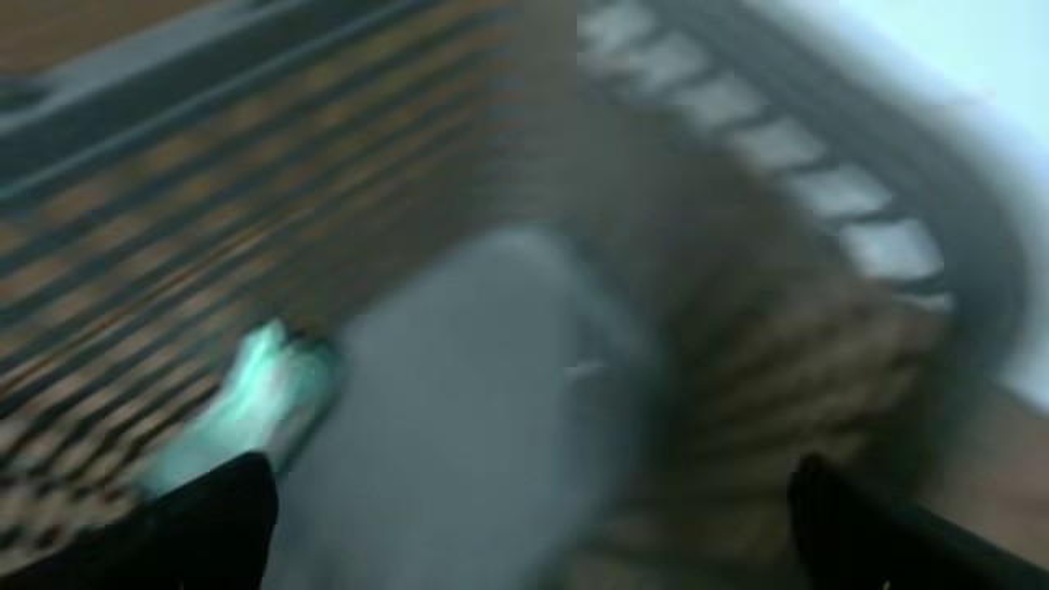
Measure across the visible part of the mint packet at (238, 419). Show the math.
Real size ≈ 6.4 cm
Opposite edges: (212, 399), (288, 458)
Size in pixels = sqrt((288 - 212)^2 + (458 - 399)^2) = 96 px
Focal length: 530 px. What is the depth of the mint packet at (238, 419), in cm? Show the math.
Depth = focal length * real size / size in pixels = 530 * 6.4 / 96 = 35.3 cm
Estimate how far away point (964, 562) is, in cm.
5.9
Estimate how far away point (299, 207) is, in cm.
30.6
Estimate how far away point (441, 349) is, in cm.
42.6
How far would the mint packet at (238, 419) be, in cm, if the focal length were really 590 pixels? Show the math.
Depth = focal length * real size / size in pixels = 590 * 6.4 / 96 = 39.3 cm
